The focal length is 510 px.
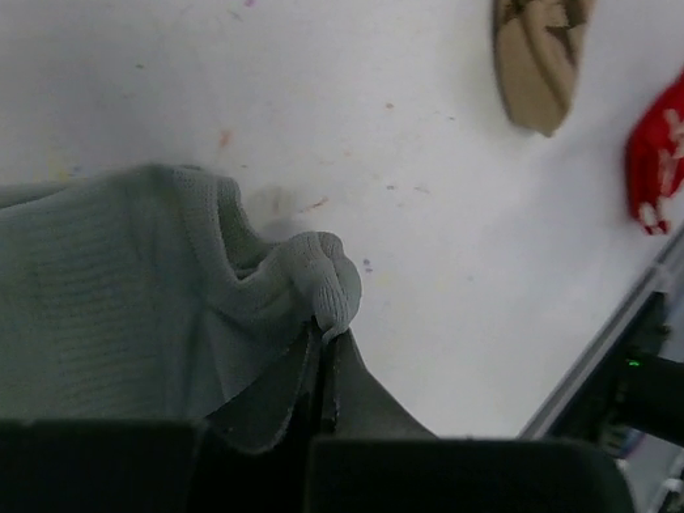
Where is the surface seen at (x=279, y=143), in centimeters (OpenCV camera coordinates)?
(-2.1, -3.7, 17.1)

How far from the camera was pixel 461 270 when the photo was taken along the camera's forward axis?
254 millimetres

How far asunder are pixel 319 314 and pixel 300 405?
0.189ft

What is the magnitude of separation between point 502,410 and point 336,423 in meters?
0.266

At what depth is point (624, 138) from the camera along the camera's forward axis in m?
0.360

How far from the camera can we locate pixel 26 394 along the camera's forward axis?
0.128 m

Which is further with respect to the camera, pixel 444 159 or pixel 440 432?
pixel 440 432

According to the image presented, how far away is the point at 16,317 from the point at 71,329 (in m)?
0.013

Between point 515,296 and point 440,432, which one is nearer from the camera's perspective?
point 440,432

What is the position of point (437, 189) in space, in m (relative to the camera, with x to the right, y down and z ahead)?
(0.043, -0.030, 0.230)

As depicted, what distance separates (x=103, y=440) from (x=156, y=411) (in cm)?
12.9

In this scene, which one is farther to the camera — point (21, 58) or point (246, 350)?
point (246, 350)

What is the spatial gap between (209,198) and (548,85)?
0.531ft

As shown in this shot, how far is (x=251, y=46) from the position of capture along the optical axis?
0.158 meters

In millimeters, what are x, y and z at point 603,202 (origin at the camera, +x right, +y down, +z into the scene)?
(184, -38, 357)

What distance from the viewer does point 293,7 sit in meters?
0.165

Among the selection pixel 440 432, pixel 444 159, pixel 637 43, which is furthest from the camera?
pixel 637 43

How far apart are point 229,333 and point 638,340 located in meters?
0.403

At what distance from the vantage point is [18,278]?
0.125m

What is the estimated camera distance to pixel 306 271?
0.146m

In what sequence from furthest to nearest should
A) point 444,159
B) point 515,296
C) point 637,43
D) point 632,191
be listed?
1. point 632,191
2. point 637,43
3. point 515,296
4. point 444,159

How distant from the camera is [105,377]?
140 mm

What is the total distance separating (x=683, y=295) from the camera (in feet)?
1.774
